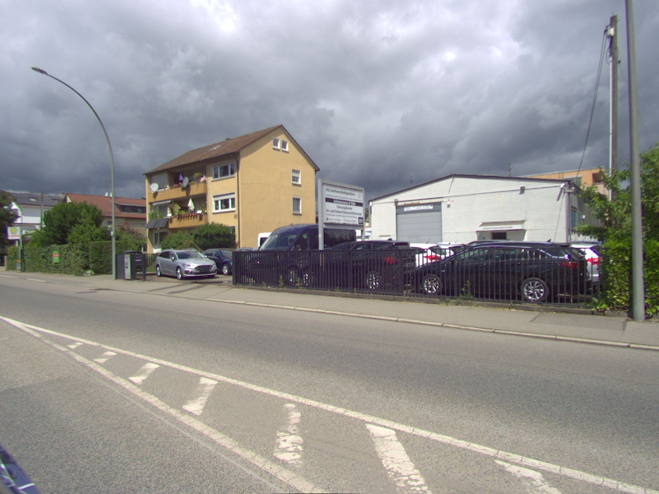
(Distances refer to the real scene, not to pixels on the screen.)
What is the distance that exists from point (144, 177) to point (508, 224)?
34398 mm

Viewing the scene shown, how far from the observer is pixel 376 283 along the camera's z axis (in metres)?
12.1

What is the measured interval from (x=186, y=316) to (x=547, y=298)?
8.49m

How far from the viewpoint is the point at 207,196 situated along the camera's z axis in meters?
36.1

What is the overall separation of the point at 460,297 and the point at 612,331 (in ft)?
11.4

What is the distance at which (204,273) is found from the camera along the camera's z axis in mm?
20013

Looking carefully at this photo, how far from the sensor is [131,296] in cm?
1480

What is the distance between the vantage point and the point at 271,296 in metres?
13.1

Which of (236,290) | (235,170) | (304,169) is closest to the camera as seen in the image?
(236,290)

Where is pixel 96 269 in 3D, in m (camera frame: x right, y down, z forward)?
(-14.18, 1.31, 24.68)

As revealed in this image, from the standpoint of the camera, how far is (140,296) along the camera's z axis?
49.0 ft

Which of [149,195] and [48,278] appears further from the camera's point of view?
[149,195]

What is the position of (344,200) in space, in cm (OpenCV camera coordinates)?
(55, -163, 1480)

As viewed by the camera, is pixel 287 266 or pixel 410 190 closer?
pixel 287 266

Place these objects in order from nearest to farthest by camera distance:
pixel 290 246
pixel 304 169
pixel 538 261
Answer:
pixel 538 261 < pixel 290 246 < pixel 304 169

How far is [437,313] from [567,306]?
8.91ft

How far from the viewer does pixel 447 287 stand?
11.5m

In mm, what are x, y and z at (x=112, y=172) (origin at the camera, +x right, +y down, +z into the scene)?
(-11459, -3808, 21345)

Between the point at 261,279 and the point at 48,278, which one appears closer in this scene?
the point at 261,279

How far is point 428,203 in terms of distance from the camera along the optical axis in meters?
32.9

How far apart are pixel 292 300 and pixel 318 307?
5.68ft

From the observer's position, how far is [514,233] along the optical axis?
28.9m

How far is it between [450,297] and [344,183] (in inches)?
229
